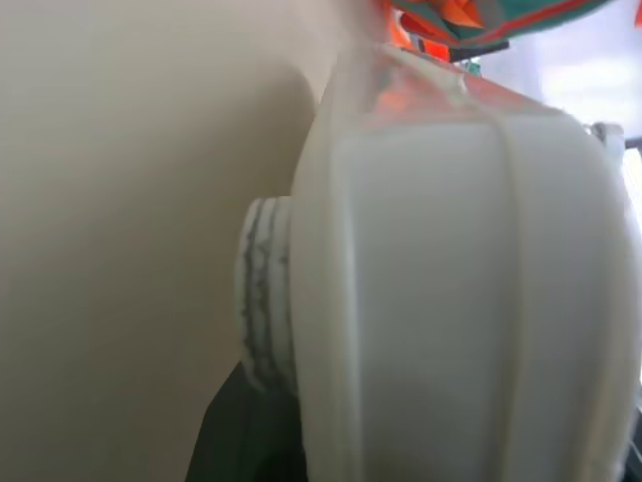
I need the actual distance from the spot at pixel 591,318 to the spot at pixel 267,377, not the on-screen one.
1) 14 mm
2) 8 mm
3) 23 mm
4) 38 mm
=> 4) 38 mm
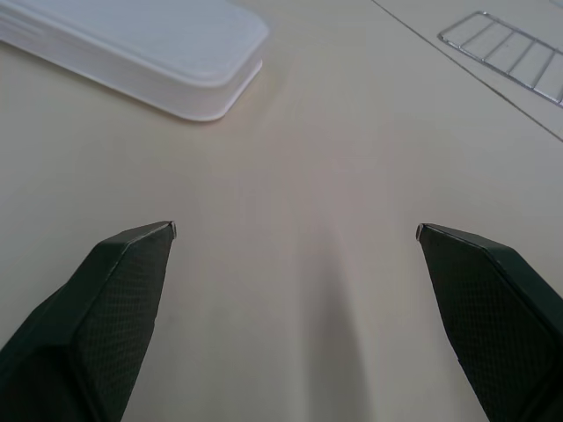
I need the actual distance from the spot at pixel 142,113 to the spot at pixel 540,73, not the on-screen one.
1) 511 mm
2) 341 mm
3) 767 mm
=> 2) 341 mm
